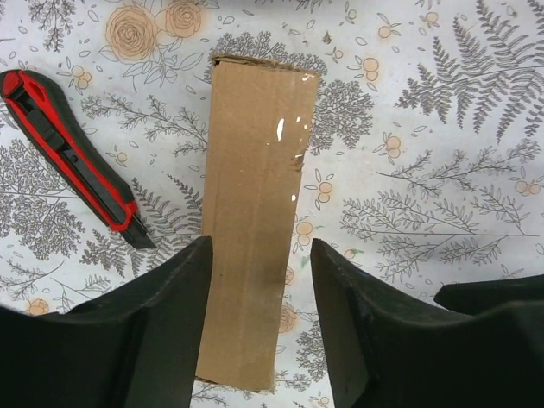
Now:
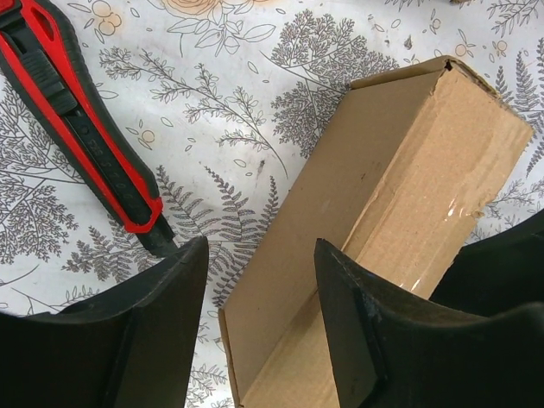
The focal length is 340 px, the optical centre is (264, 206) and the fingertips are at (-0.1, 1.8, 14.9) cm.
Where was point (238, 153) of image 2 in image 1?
[191, 160]
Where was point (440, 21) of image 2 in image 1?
[356, 11]
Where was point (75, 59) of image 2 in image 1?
[60, 110]
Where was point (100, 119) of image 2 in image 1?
[82, 149]
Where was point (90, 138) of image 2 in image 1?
[78, 164]
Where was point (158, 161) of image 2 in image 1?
[132, 175]
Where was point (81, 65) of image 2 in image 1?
[65, 114]
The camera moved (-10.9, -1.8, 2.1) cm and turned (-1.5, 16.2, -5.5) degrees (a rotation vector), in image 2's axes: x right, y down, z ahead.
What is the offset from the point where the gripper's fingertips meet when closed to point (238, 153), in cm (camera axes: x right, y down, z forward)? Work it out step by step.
In image 1: (191, 160)
Lens distortion: small
With the camera's turn undone = (191, 160) rotated by (1.5, -16.2, 5.5) degrees = (86, 133)
Disparity in x = 86 − 238 = -152 px
Pixels from centre = 86 − 264 = -178 px
Depth = (focal length × move right − pixels from centre × move ahead) / disparity = (340 × (-10.9) − (-178) × 2.1) / (-152) = (-3706 − (-373.8)) / (-152) = -3332.2 / (-152) = 21.9 cm
Right of the camera = (x − centre x) × depth / focal length = (238 − 264) × 21.9 / 340 = -1.7 cm
Down from the camera = (y − centre y) × depth / focal length = (153 − 206) × 21.9 / 340 = -3.4 cm
From the fingertips = (right, down, depth) − fingertips = (-1.7, -3.4, 21.9) − (-0.1, 1.8, 14.9) = (-1.6, -5.2, 7.0) cm
Is that point where the fingertips would close? no
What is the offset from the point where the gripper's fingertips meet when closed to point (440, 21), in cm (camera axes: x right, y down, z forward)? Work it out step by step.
In image 1: (356, 11)
Lens distortion: small
With the camera's turn undone = (356, 11) rotated by (1.5, -16.2, 5.5) degrees = (276, 13)
Disparity in x = 276 − 440 = -164 px
Pixels from centre = 276 − 264 = 12 px
Depth = (focal length × move right − pixels from centre × move ahead) / disparity = (340 × (-10.9) − 12 × 2.1) / (-164) = (-3706 − 25.2) / (-164) = -3731.2 / (-164) = 22.8 cm
Right of the camera ≈ 12.0 cm
Down from the camera ≈ -12.6 cm
From the fingertips = (right, down, depth) − fingertips = (12.0, -12.6, 22.8) − (-0.1, 1.8, 14.9) = (12.1, -14.4, 7.9) cm
Is that point where the fingertips would close? no
